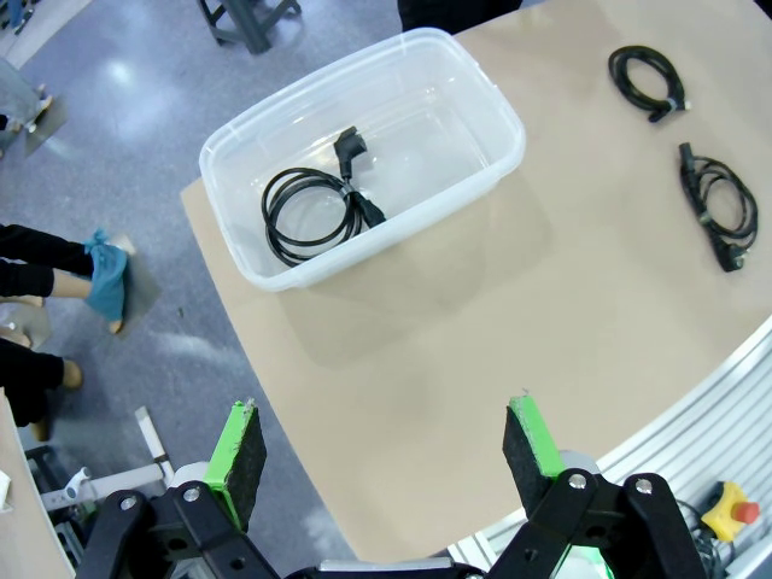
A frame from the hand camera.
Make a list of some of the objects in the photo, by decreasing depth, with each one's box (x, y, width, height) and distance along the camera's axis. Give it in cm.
- gray stool: [199, 0, 103, 54]; 153.1 cm
- clear plastic bin: [199, 29, 327, 263]; 54.0 cm
- black power cable: [608, 46, 81, 77]; 51.9 cm
- black power cable: [261, 127, 125, 140]; 50.8 cm
- black power cable: [679, 142, 80, 131]; 48.3 cm

